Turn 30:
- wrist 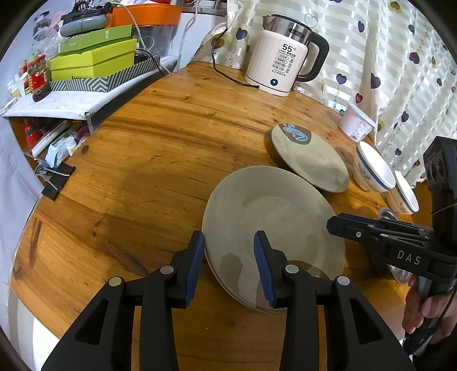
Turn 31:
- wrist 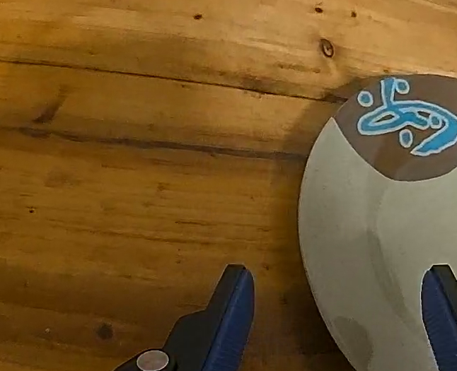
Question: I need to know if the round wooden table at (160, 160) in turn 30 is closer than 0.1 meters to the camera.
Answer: No

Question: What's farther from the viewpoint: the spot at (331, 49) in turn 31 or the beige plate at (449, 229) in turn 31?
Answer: The spot at (331, 49) in turn 31

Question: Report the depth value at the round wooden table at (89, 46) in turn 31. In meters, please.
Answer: 0.179 meters

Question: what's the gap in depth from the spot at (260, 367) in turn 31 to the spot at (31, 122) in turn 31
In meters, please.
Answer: 0.028 meters

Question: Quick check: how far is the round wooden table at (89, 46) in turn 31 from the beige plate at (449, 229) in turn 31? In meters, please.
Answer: 0.169 meters

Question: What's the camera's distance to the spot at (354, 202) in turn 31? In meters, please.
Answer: 0.145 meters

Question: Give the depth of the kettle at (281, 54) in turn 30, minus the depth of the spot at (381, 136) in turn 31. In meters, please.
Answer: 0.176 meters

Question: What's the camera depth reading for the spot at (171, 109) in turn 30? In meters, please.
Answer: 0.259 meters

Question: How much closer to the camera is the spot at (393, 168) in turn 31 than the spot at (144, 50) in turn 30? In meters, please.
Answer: 0.166 meters

